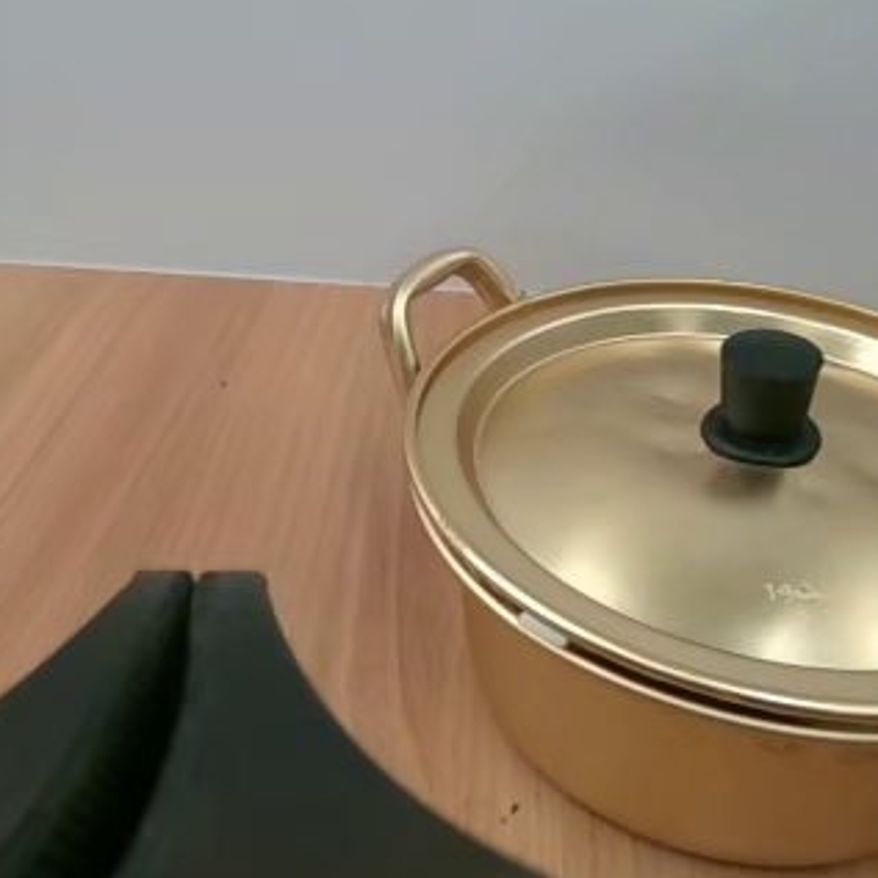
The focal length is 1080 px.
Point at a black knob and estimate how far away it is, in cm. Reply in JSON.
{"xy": [760, 425], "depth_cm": 25.0}
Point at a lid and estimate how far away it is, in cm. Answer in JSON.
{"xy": [835, 516], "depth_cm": 23.6}
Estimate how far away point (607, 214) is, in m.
0.464
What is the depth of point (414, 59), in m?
0.445
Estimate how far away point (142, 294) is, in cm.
50.1
